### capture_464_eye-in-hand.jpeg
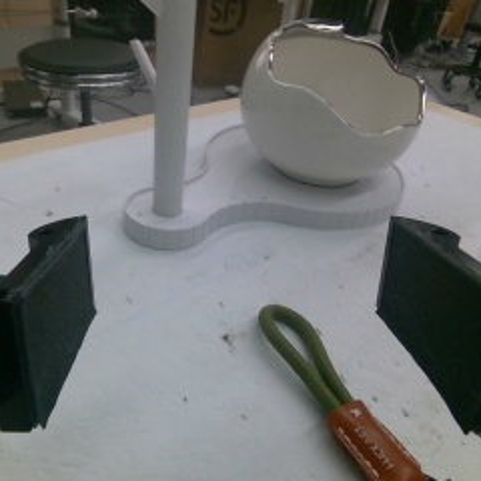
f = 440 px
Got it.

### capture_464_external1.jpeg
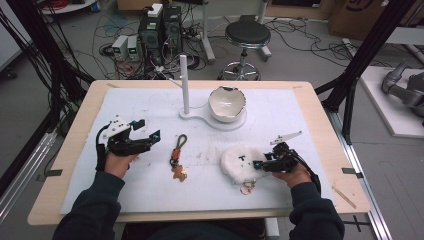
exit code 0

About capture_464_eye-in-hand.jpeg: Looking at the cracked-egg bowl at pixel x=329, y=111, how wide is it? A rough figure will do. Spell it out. one hundred twenty-six millimetres
